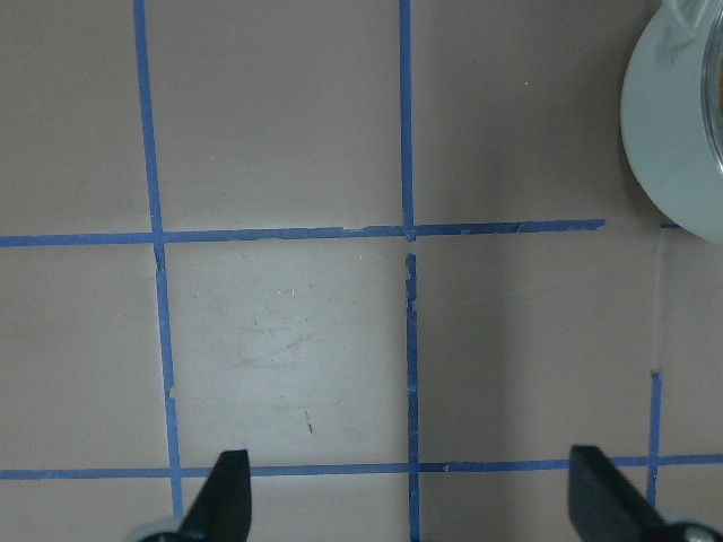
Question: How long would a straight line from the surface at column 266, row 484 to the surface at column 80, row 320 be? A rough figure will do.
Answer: about 24 cm

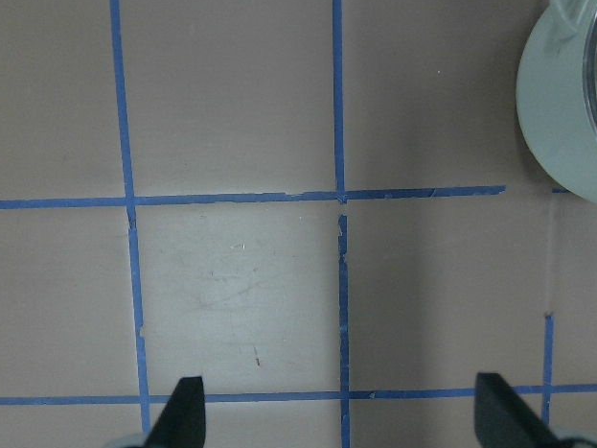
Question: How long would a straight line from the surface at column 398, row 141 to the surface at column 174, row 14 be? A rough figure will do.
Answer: about 28 cm

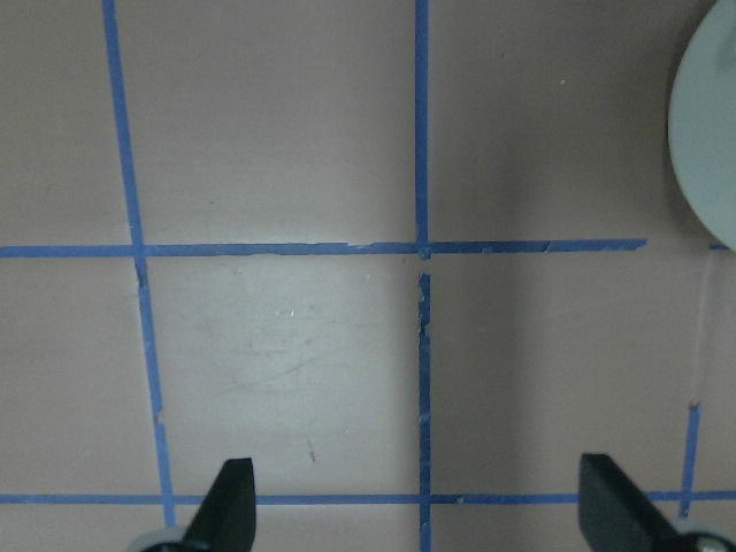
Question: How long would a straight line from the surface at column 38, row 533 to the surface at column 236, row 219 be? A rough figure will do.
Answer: about 37 cm

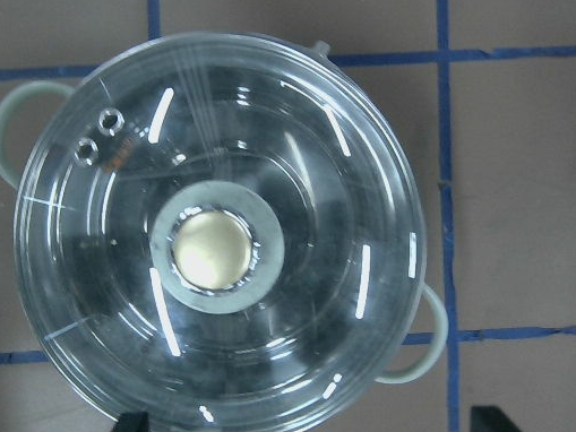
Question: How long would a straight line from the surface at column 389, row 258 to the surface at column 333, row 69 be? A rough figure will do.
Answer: about 12 cm

